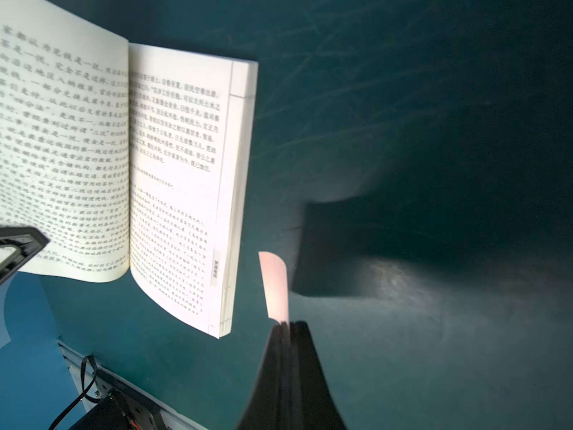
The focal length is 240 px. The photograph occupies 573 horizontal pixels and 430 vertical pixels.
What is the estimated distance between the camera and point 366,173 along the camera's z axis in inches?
4.33

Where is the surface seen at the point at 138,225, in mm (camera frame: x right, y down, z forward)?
(-120, 8, 191)

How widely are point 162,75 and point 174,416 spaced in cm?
34.1

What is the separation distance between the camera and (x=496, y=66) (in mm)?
81

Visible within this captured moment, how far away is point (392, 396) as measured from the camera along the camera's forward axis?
134 mm

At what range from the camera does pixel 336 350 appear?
0.145 meters

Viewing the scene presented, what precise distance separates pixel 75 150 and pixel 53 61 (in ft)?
0.140

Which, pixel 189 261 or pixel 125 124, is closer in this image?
pixel 125 124

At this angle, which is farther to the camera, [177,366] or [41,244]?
[177,366]

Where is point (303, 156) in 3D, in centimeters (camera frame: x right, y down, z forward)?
(0.9, -2.8, 12.2)

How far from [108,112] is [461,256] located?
19.3 centimetres

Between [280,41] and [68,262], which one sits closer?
[280,41]

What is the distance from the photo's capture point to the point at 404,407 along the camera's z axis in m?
0.133

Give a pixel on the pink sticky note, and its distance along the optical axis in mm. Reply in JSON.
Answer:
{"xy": [275, 286], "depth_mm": 114}

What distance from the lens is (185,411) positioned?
0.272 m

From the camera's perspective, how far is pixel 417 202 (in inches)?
4.06

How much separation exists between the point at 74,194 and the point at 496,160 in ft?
0.714

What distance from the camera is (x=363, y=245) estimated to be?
12.0 cm
